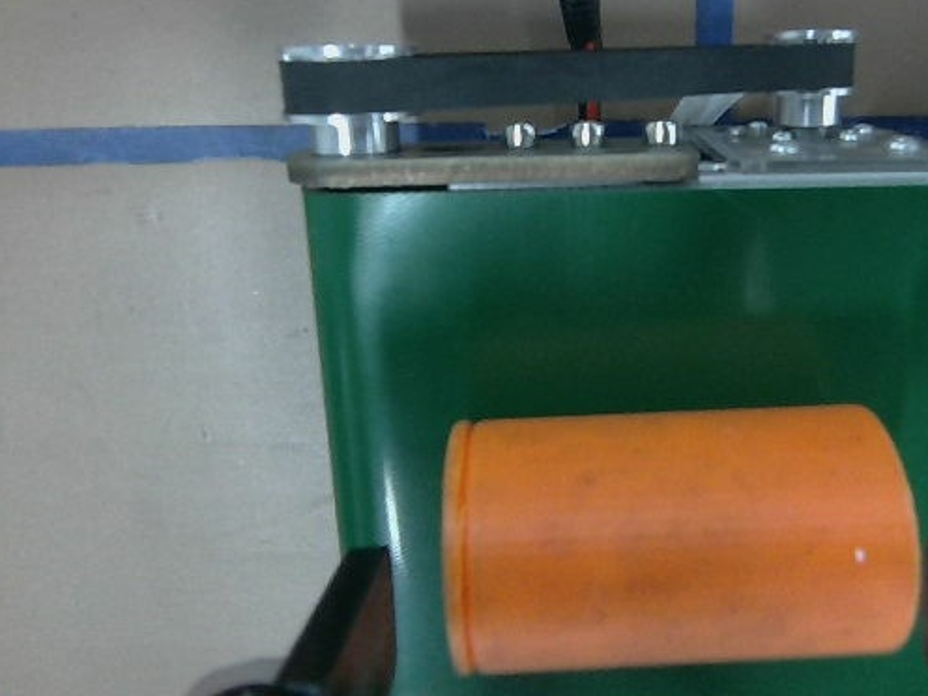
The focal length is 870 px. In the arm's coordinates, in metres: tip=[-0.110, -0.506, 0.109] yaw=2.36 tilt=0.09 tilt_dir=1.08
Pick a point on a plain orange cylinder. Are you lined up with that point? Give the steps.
Plain orange cylinder: pixel (725, 536)
Spot straight below the gripper: (650, 561)
Offset right in the image: about 0.013 m
Offset up in the image: about 0.008 m
Image right, in the arm's axes = (cos(yaw), sin(yaw)) = (cos(2.36), sin(2.36)) = (-0.710, 0.704)
Image up, in the arm's axes = (-sin(yaw), cos(yaw)) = (-0.704, -0.710)
Move = offset right * image right + offset up * image up = 0.013 * (-0.710, 0.704) + 0.008 * (-0.704, -0.710) = (-0.015, 0.003) m
Target = tip + move = (-0.110, -0.506) + (-0.015, 0.003) = (-0.125, -0.503) m
Distance to move = sqrt((-0.015)^2 + 0.003^2) = 0.015 m
Lined up (within 0.02 m)? 0.015 < 0.02, so yes
